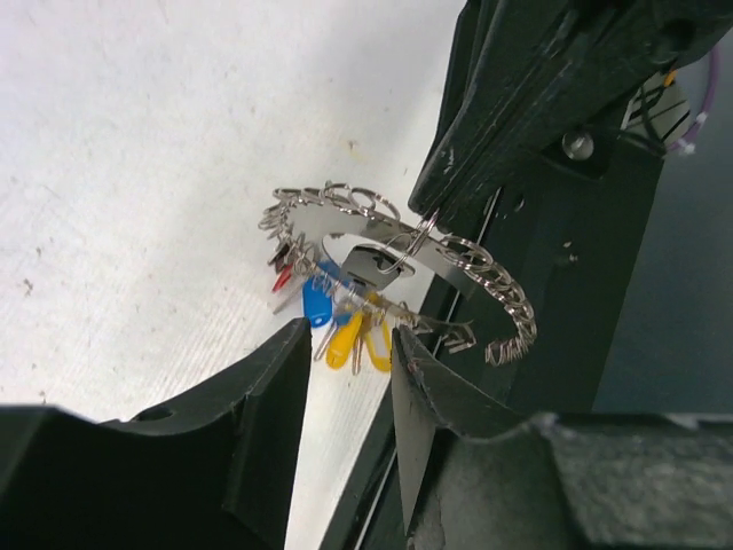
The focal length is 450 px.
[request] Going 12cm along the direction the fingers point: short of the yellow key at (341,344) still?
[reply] No.
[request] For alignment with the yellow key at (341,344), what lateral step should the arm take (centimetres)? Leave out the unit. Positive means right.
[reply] -1.3
